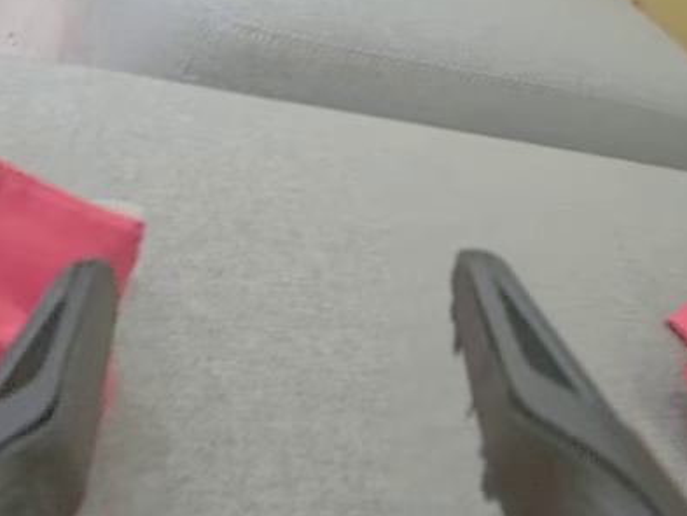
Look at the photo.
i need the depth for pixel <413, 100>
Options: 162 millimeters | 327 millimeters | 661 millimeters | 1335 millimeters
661 millimeters
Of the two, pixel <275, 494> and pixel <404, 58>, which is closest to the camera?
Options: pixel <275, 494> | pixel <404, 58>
pixel <275, 494>
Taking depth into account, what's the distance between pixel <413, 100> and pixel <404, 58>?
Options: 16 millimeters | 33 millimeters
33 millimeters
